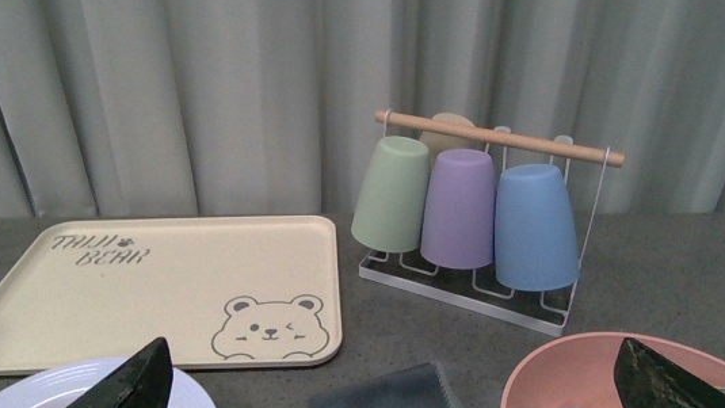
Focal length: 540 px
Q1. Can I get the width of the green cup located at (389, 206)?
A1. Best guess: 7.0cm.

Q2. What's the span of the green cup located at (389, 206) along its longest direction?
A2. I'd guess 12.2cm.

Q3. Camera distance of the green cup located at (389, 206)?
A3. 56.6cm or so.

